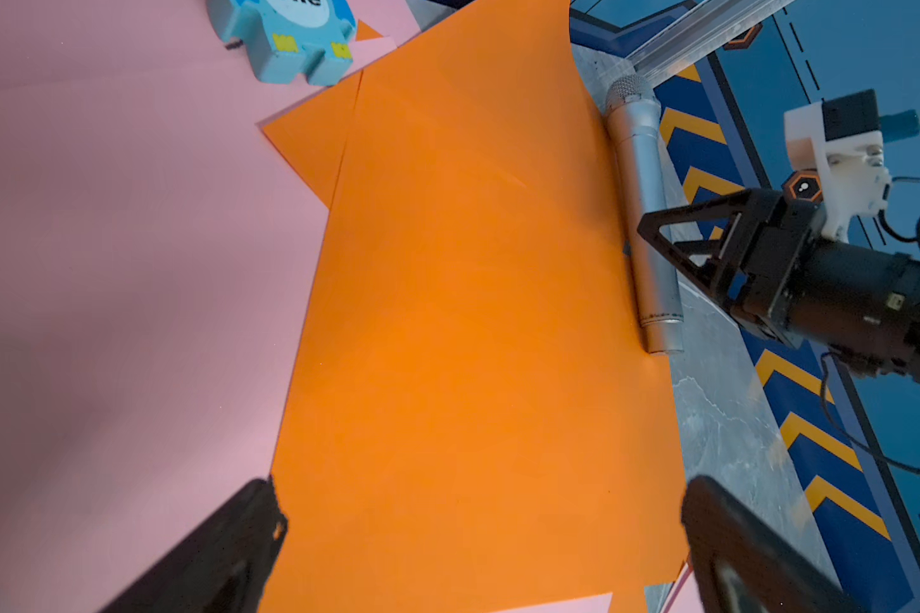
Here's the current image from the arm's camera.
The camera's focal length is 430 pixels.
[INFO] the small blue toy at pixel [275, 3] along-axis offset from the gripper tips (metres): 0.127
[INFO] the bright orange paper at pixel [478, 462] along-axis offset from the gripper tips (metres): 0.068
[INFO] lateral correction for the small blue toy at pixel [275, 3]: left
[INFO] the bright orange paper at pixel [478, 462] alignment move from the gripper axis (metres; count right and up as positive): (-0.003, -0.072)
